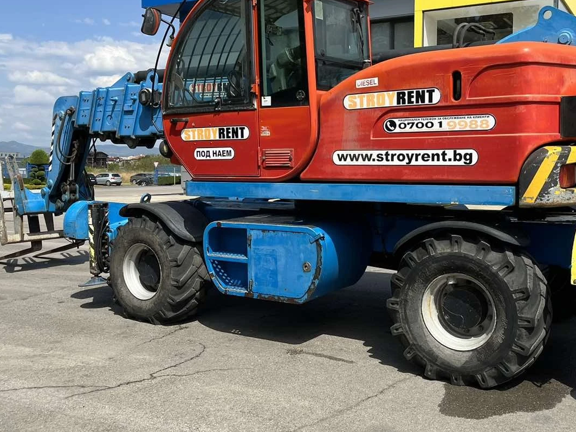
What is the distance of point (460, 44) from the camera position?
543cm

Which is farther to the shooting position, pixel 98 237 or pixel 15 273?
pixel 15 273

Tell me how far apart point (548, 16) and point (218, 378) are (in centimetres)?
392

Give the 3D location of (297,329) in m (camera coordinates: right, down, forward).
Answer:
(0.10, 1.12, 6.28)

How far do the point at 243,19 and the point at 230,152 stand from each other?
3.99ft

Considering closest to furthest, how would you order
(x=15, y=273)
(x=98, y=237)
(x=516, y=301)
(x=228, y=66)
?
(x=516, y=301)
(x=228, y=66)
(x=98, y=237)
(x=15, y=273)

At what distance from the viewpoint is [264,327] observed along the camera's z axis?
641cm

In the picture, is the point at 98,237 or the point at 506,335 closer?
the point at 506,335

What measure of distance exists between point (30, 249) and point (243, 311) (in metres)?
4.84

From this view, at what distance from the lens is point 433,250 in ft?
15.4

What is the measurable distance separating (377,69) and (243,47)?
1.45 meters

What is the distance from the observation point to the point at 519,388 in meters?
4.56

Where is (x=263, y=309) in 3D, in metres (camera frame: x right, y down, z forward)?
(-0.27, 1.04, 7.11)

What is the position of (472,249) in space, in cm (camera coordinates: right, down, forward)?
(134, 24, 450)

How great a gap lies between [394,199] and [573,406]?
196cm

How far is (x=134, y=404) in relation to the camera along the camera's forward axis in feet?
14.8

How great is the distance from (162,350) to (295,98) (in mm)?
2525

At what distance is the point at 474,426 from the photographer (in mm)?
3976

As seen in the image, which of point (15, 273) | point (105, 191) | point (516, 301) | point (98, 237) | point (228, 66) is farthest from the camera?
point (105, 191)

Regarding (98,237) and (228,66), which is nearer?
(228,66)

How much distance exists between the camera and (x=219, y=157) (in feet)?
20.2

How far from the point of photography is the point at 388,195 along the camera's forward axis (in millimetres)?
4998

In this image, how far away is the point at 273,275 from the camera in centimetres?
553
